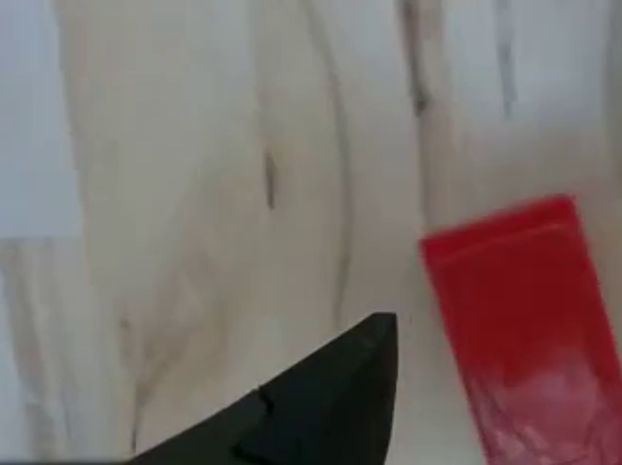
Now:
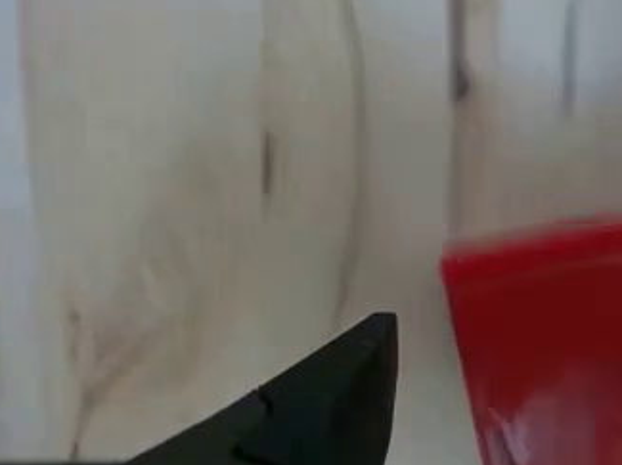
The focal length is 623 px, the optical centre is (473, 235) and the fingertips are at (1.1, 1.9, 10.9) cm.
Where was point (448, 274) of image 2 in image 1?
[425, 251]
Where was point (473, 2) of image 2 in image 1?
[424, 31]
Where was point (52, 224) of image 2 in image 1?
[102, 249]
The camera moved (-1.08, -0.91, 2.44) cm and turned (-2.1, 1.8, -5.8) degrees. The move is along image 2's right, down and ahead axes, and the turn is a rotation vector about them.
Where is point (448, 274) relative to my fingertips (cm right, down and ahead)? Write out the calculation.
Same point in image 1: (425, 251)
Lens distortion: small
With the camera's turn undone = (425, 251) rotated by (2.1, -1.8, 5.8) degrees = (405, 222)
Parallax in y = 222 - 274 = -52 px
Pixels from centre = 222 - 235 = -13 px
Depth = (focal length × move down - pixels from centre × move ahead) / parallax = (623 × (-0.91) - (-13) × 2.44) / (-52) = (-566.93 - (-31.72)) / (-52) = -535.21 / (-52) = 10.3 cm
Right of the camera = (x - centre x) × depth / focal length = (448 - 473) × 10.3 / 623 = -0.4 cm
Down from the camera = (y - centre y) × depth / focal length = (274 - 235) × 10.3 / 623 = 0.6 cm
Offset = (right, down, depth) - fingertips = (-0.4, 0.6, 10.3) - (1.1, 1.9, 10.9) = (-1.5, -1.3, -0.6) cm
Is that point where the fingertips would close? maybe
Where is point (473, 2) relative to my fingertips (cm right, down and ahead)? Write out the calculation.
Same point in image 1: (424, 31)
Lens distortion: small
With the camera's turn undone = (424, 31) rotated by (2.1, -1.8, 5.8) degrees = (426, 0)
Parallax in x = 426 - 473 = -47 px
Pixels from centre = 426 - 473 = -47 px
Depth = (focal length × move right - pixels from centre × move ahead) / parallax = (623 × (-1.08) - (-47) × 2.44) / (-47) = (-672.84 - (-114.68)) / (-47) = -558.16 / (-47) = 11.9 cm
Right of the camera = (x - centre x) × depth / focal length = (473 - 473) × 11.9 / 623 = 0.0 cm
Down from the camera = (y - centre y) × depth / focal length = (2 - 235) × 11.9 / 623 = -4.5 cm
Offset = (right, down, depth) - fingertips = (0.0, -4.5, 11.9) - (1.1, 1.9, 10.9) = (-1.1, -6.4, 1.0) cm
Is that point where the fingertips would close? no
